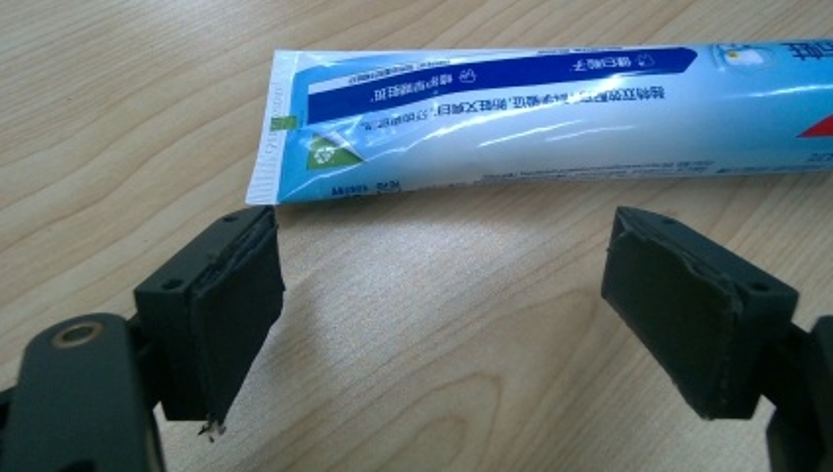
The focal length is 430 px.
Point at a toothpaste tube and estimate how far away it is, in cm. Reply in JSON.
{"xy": [389, 122], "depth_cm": 12.0}
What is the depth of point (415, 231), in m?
0.13
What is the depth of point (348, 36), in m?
0.16
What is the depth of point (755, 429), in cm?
10.8
